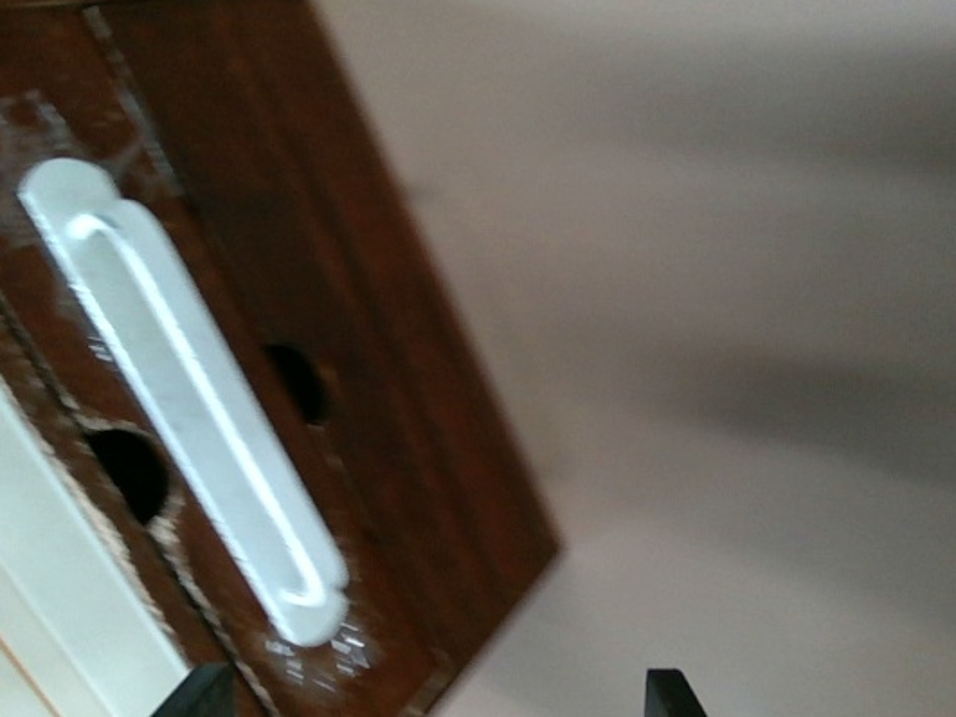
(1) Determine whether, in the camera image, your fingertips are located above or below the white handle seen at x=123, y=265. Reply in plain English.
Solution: In the camera image, the fingertips are below the white handle seen at x=123, y=265.
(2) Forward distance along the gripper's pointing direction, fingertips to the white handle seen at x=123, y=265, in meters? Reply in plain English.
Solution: In the gripper's forward direction, the gap from the tips to the white handle seen at x=123, y=265 measures 0.114 m.
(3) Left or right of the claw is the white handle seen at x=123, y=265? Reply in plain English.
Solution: Relative to my fingers, the white handle seen at x=123, y=265 is on my left.
